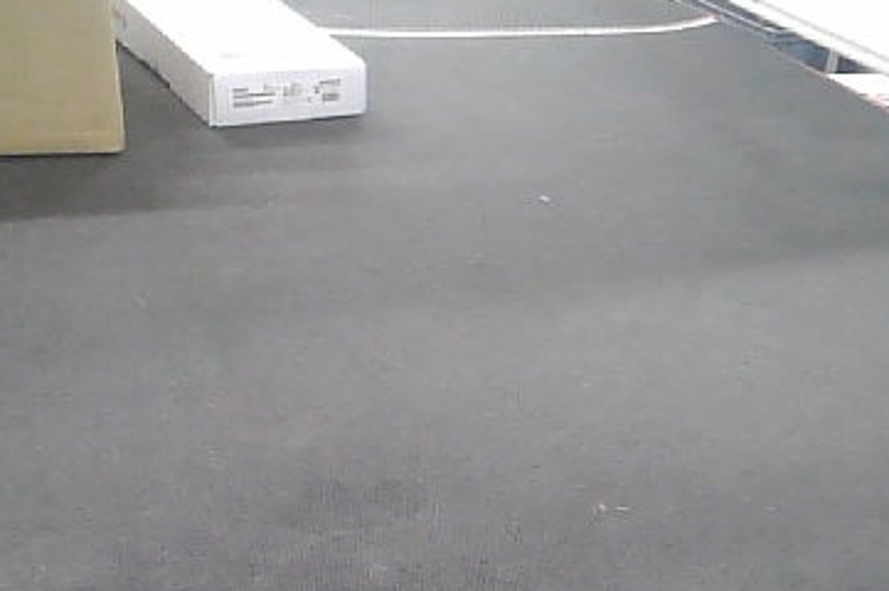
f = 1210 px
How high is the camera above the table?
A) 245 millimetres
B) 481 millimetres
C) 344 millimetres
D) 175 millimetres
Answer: C
